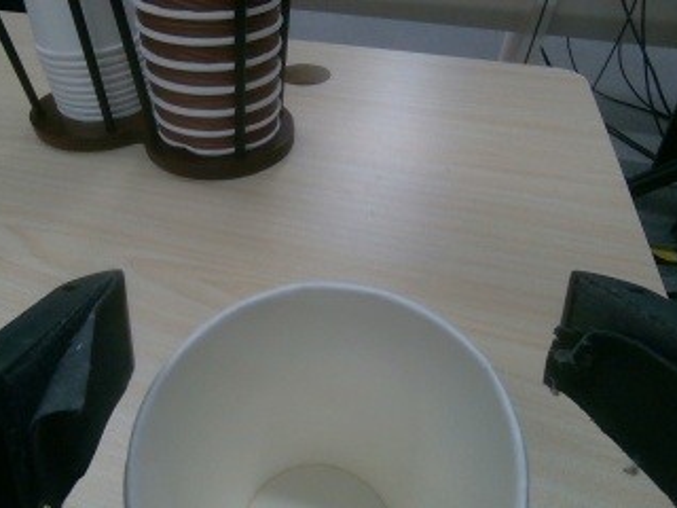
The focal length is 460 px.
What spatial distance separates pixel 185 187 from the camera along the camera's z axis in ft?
0.950

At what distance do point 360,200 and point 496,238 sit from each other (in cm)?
8.1

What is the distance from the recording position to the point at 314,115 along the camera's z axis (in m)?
0.367

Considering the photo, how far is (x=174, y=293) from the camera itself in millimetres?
226

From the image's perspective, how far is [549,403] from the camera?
193 mm

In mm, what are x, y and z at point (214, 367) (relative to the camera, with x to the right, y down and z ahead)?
(-30, 27, 108)

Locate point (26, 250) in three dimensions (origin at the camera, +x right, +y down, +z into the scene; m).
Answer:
(-0.175, -0.002, 0.242)

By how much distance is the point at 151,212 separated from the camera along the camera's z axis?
0.884 feet

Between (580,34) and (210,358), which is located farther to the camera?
(580,34)

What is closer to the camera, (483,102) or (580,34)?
(483,102)

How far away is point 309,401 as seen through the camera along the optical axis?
140 millimetres

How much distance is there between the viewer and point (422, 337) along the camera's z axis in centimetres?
11.1

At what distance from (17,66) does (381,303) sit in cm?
33.2

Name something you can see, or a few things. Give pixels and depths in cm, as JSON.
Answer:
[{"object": "upright paper cup", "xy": [326, 413], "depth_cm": 14.6}]

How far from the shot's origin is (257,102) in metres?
0.283

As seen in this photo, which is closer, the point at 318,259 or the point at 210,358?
the point at 210,358

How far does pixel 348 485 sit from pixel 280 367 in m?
0.069

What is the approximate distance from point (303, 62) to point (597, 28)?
134.8 cm
